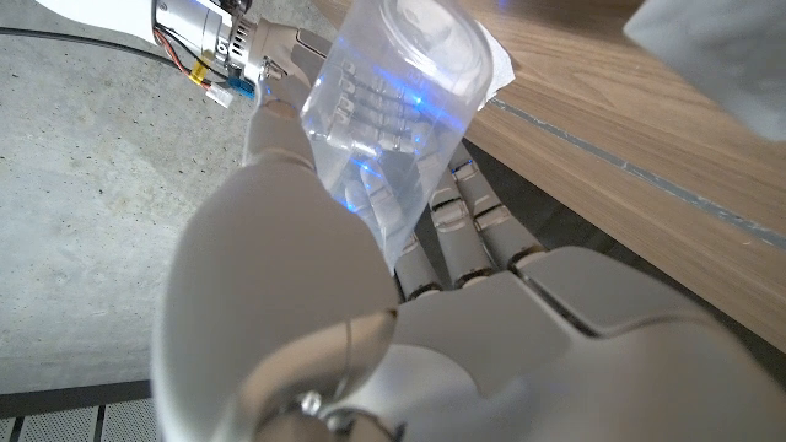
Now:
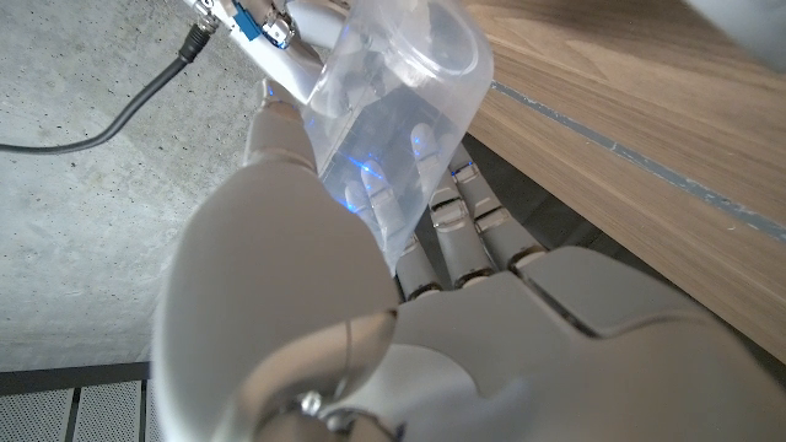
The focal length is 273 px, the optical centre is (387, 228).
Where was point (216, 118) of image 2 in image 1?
[232, 141]
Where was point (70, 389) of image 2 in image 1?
[95, 407]
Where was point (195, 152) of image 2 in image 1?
[213, 174]
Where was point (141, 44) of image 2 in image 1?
[164, 77]
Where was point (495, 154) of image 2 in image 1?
[504, 166]
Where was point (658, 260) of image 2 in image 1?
[675, 270]
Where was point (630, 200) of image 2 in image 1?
[643, 213]
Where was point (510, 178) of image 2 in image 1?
[520, 190]
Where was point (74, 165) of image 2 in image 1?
[101, 191]
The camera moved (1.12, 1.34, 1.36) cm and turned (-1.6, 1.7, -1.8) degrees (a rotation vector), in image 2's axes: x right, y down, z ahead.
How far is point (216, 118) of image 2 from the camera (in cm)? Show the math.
Same point in image 1: (232, 141)
Lens distortion: small, but non-square pixels can throw off triangulation
Depth by eye ~ 80.6 cm
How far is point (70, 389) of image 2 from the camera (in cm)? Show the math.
Same point in image 1: (95, 407)
Lens distortion: small, but non-square pixels can throw off triangulation
Depth by eye ~ 100.6 cm
